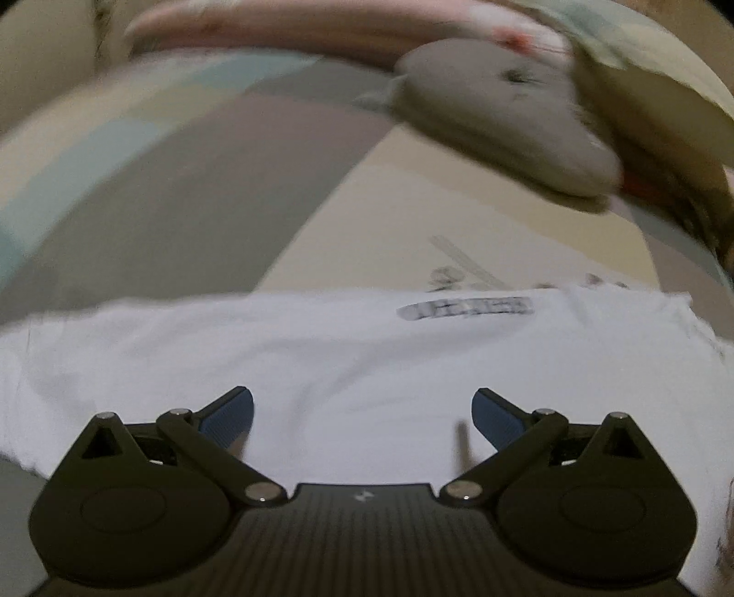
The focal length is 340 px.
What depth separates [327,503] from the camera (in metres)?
0.057

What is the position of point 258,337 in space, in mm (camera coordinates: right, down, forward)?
(-55, 15, 175)

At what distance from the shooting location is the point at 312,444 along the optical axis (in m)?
0.146

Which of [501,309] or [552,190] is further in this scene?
[552,190]

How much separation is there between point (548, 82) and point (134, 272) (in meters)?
0.547

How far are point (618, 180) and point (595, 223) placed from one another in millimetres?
86

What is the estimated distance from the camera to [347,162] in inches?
11.51

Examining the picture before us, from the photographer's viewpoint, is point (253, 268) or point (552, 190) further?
point (552, 190)

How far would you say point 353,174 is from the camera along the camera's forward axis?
0.922 feet

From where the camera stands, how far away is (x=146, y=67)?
0.529m

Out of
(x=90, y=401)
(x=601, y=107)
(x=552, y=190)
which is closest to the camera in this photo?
(x=90, y=401)

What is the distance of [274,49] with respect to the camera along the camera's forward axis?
22.09 inches

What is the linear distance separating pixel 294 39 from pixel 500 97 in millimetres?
494

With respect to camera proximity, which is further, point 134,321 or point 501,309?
point 501,309

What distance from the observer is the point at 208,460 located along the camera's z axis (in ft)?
0.226

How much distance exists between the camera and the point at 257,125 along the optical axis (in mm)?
325

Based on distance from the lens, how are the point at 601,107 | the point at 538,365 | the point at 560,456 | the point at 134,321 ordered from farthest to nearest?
1. the point at 601,107
2. the point at 538,365
3. the point at 134,321
4. the point at 560,456

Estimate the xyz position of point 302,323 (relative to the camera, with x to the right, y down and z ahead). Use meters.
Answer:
(-0.033, 0.008, 0.184)

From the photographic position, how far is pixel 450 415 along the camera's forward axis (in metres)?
0.164

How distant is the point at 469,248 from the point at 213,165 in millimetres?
232

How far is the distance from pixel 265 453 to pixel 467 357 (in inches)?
4.69

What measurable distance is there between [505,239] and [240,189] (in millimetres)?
219

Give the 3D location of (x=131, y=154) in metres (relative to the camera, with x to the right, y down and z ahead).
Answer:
(-0.247, -0.164, 0.276)
